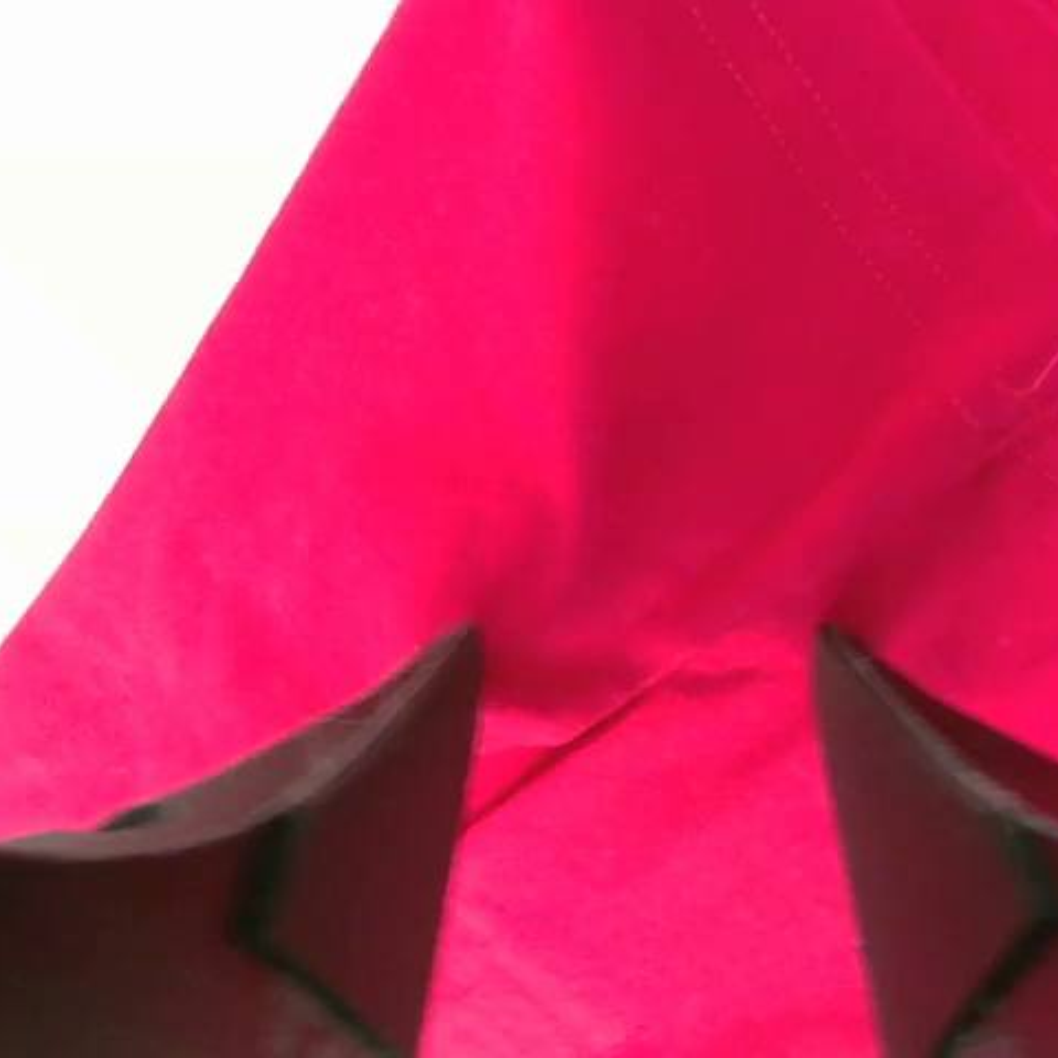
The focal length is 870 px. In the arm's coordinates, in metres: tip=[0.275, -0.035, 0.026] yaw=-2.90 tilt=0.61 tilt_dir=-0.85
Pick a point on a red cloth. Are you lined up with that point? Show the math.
Red cloth: at (664, 336)
Spot straight below the gripper: (653, 640)
Offset right in the picture ≈ 0.003 m
Offset up in the picture ≈ 0.053 m
Picture right, in the arm's axes = (cos(yaw), sin(yaw)) = (cos(-2.90), sin(-2.90)) = (-0.971, -0.239)
Picture up, in the arm's axes = (-sin(yaw), cos(yaw)) = (0.239, -0.971)
Move = offset right · picture right + offset up · picture up = 0.003 · (-0.971, -0.239) + 0.053 · (0.239, -0.971) = (0.010, -0.052) m
Target = tip + move = (0.275, -0.035) + (0.010, -0.052) = (0.285, -0.087) m
Length of the move = √(0.010² + (-0.052)²) = 0.053 m
Lined up (within 0.02 m)? 0.053 ≥ 0.02, so no
